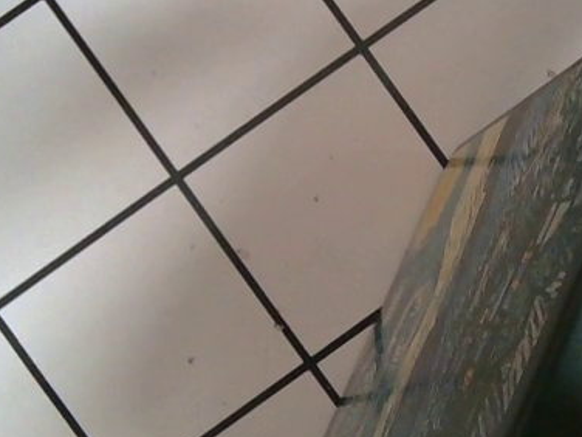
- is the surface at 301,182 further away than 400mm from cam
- No.
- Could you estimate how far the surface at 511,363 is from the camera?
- Around 98mm.
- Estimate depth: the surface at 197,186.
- Around 275mm.
